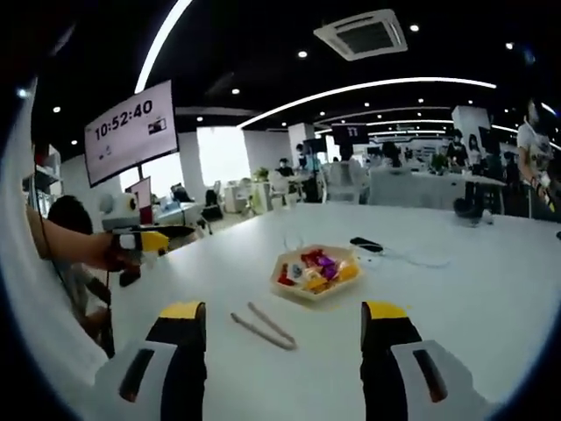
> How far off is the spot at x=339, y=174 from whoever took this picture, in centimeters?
211.8 cm
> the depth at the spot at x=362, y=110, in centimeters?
450.1 cm
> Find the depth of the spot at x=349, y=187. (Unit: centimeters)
207.7 cm
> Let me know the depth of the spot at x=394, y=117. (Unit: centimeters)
477.3 cm
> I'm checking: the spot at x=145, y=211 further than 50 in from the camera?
no
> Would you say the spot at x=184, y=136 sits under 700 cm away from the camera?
yes
